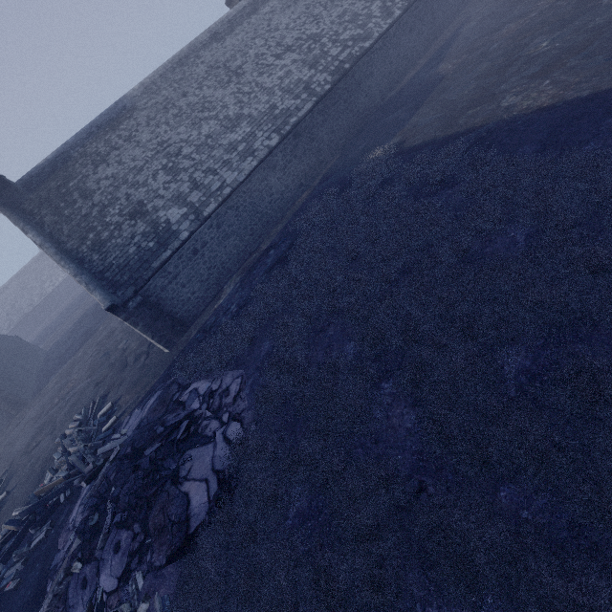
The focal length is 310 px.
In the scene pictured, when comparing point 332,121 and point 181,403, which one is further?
point 332,121

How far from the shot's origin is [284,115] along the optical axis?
1634 cm

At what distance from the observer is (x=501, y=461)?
4242 mm

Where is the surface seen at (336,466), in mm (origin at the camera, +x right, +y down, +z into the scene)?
(566, 3010, 5750)

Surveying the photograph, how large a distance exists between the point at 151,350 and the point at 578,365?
16487 mm

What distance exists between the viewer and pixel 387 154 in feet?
43.6

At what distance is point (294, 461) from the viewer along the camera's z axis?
636 cm

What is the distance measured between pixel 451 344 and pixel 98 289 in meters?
13.7

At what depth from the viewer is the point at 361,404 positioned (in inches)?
249

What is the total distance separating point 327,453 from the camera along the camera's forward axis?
593 cm

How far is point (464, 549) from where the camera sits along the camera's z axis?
4000mm

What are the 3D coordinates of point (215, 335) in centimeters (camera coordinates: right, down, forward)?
(-371, 120, 1256)

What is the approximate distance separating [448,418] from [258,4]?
2669cm

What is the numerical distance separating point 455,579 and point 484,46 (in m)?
21.2

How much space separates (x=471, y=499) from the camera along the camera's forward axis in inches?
166

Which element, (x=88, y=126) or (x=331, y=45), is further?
(x=331, y=45)

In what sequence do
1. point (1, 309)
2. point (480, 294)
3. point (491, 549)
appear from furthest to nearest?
point (1, 309), point (480, 294), point (491, 549)

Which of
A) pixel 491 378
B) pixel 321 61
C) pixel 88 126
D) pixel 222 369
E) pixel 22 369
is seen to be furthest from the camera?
pixel 22 369

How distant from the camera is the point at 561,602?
327 cm

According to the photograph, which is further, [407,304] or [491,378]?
[407,304]

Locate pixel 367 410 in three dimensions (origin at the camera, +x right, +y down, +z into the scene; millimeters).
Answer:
(1202, 2041, 5965)

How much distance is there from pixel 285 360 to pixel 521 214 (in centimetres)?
657

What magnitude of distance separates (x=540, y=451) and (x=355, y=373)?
10.9 ft
